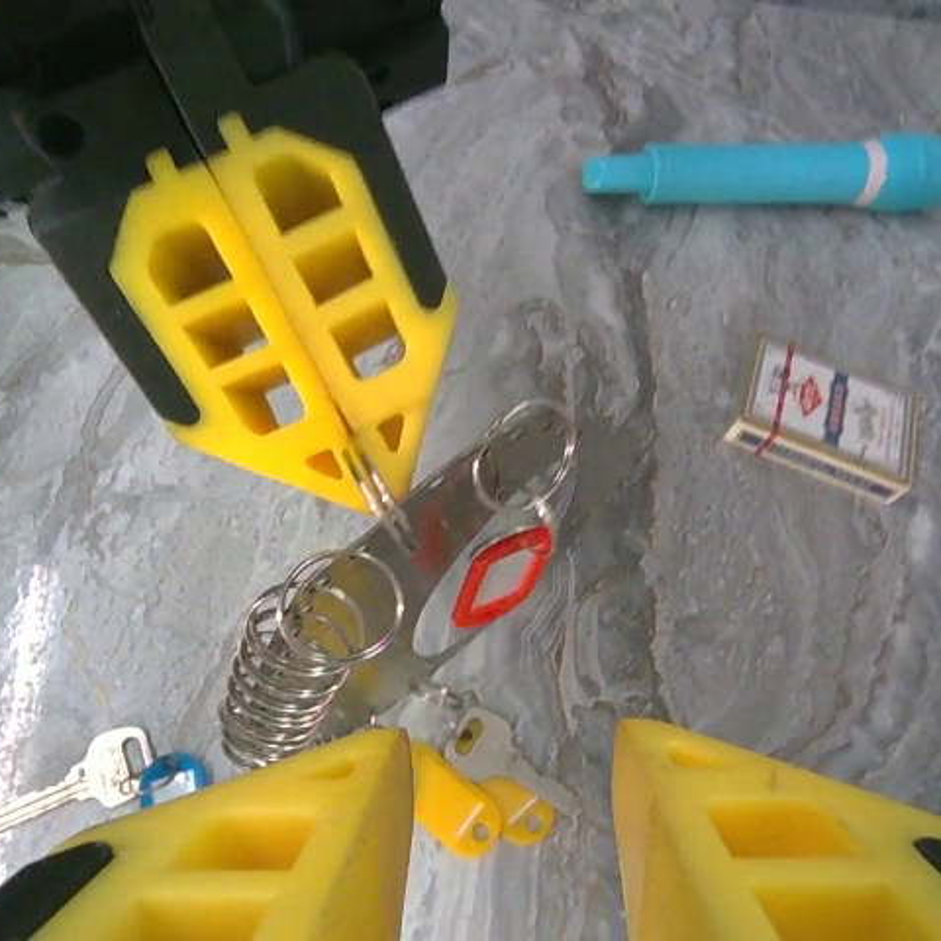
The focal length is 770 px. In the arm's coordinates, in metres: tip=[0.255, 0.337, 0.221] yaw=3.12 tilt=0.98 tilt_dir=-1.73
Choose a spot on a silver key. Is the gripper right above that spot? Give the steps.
Silver key: at (485, 753)
Going straight down, the gripper lands at: (397, 860)
Error right in the image ≈ 0.030 m
Error up in the image ≈ 0.037 m
Image right, in the arm's axes = (cos(yaw), sin(yaw)) = (cos(3.12), sin(3.12)) = (-1.000, 0.022)
Image up, in the arm's axes = (-sin(yaw), cos(yaw)) = (-0.022, -1.000)
Move = error right * image right + error up * image up = 0.030 * (-1.000, 0.022) + 0.037 * (-0.022, -1.000) = (-0.031, -0.036) m
Target = tip + move = (0.255, 0.337) + (-0.031, -0.036) = (0.224, 0.301) m
Distance to move = sqrt((-0.031)^2 + (-0.036)^2) = 0.048 m
Lined up (within 0.02 m)? 0.048 >= 0.02, so no
